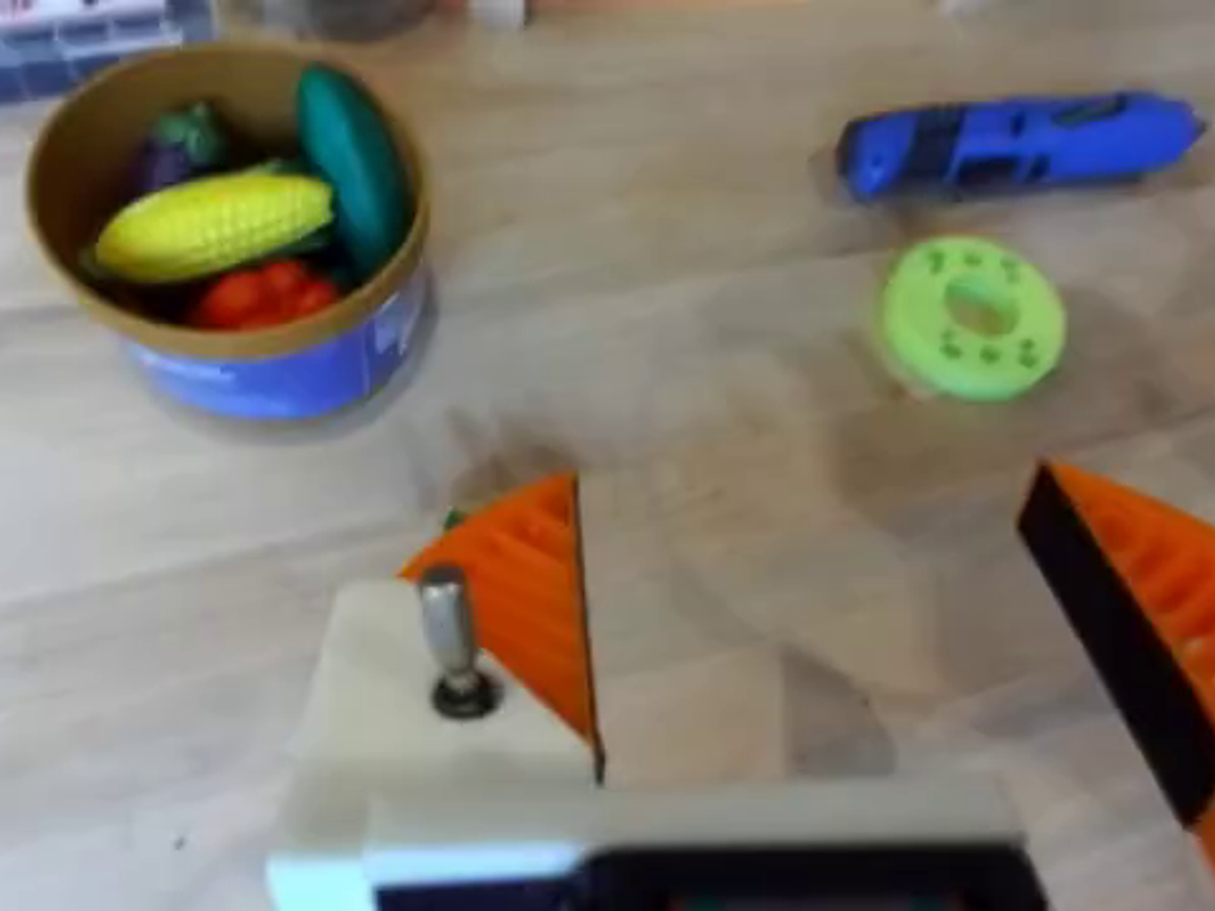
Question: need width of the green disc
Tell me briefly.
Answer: roughly 8.9 cm

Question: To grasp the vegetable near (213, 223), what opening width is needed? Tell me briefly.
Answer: About 3.4 cm, judging by the image.

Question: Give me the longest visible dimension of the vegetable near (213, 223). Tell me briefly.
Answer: Estimated 9.0 cm.

